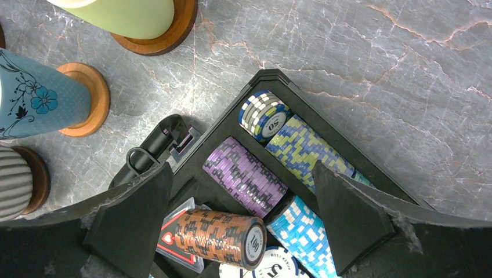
Question: Left or right: which way must the jaws travel to line up with the pale green mug at <134, 18>? Tell me briefly.
Answer: left

Question: how far is the blue flower-print mug at <45, 98> off the gripper centerline, left or right (centimetres)? Tell me briefly.
Answer: 18.0 cm left or so.

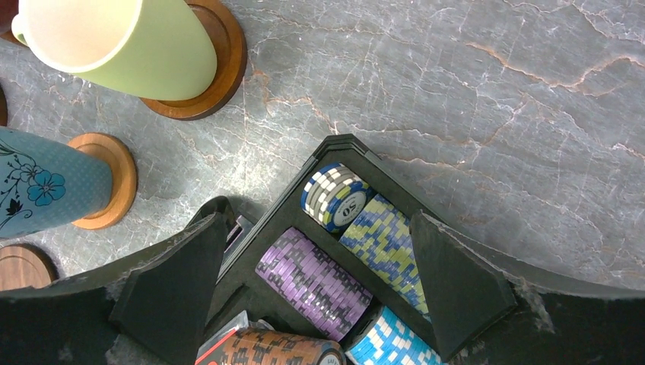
Question: Left or right: which way must the jaws travel to line up with the cream-yellow cup at <133, 45>? Tell me briefly.
Answer: left

Question: how far is the blue flower-print mug at <55, 179> off the gripper centerline, left or right (centimetres)? Tell me briefly.
Answer: 18.7 cm left or so.

